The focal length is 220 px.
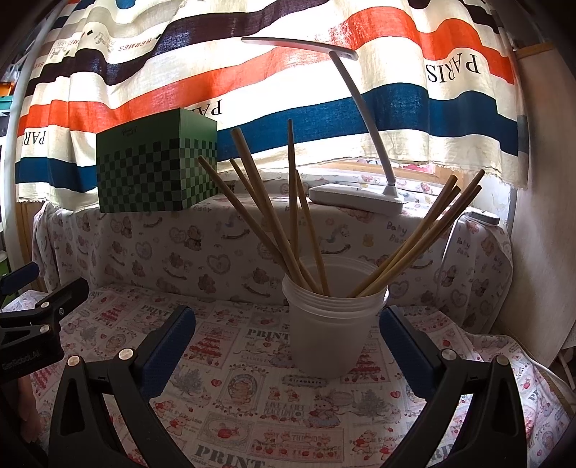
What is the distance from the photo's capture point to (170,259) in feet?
0.997

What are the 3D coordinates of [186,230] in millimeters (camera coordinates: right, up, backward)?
(-142, 17, -287)

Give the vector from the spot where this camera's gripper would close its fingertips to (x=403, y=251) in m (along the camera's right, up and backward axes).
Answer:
(0.100, 0.029, -0.045)

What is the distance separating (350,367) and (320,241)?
0.519ft

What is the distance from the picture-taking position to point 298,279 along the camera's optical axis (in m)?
0.174

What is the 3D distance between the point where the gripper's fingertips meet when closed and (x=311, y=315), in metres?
0.044

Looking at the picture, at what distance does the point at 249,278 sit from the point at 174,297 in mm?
132

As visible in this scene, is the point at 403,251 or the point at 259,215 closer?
the point at 403,251

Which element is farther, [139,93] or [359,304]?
[139,93]

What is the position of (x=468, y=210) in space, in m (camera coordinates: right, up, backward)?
(0.293, 0.052, -0.268)

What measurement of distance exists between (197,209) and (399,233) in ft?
0.892

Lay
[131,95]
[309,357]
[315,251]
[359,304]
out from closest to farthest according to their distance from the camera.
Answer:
1. [359,304]
2. [309,357]
3. [315,251]
4. [131,95]

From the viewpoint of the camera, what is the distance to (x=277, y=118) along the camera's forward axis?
0.337m

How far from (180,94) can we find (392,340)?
46.3 cm

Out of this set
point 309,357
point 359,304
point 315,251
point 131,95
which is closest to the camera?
point 359,304

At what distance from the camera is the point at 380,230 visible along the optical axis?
10.58 inches

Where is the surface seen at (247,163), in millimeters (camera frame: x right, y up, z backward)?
(-29, 57, -150)

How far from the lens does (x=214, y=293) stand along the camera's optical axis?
31.8 cm

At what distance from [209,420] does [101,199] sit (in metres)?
0.341

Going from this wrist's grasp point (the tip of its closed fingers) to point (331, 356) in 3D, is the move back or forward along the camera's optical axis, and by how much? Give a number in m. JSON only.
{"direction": "forward", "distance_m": 0.053}

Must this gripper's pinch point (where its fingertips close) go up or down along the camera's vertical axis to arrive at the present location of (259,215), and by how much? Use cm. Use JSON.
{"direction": "up", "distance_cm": 7.1}

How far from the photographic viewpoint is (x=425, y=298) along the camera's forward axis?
298 millimetres

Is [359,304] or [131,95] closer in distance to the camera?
[359,304]

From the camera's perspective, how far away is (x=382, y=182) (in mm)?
368

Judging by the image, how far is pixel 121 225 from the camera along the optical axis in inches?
11.49

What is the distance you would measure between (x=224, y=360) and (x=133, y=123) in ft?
1.055

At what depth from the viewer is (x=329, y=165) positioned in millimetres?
364
